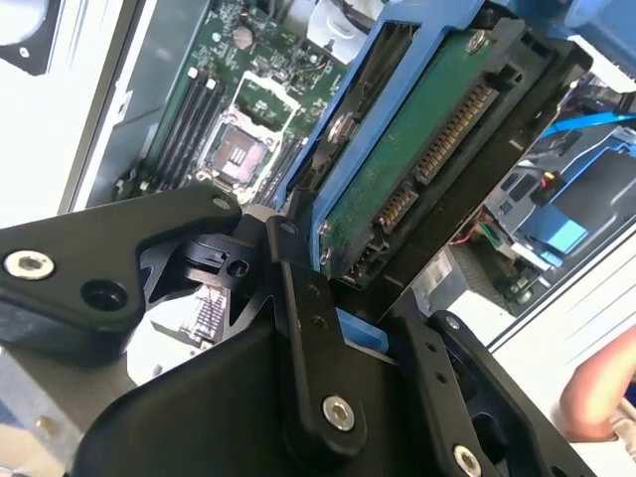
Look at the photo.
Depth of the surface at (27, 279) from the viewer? Roughly 6 cm.
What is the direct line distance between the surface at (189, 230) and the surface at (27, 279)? Close to 4 cm.
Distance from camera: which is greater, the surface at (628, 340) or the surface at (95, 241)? The surface at (628, 340) is the more distant one.
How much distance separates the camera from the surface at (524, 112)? Roughly 8 cm.
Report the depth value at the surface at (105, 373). Estimated at 7 cm.
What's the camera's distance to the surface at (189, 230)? About 10 cm from the camera.
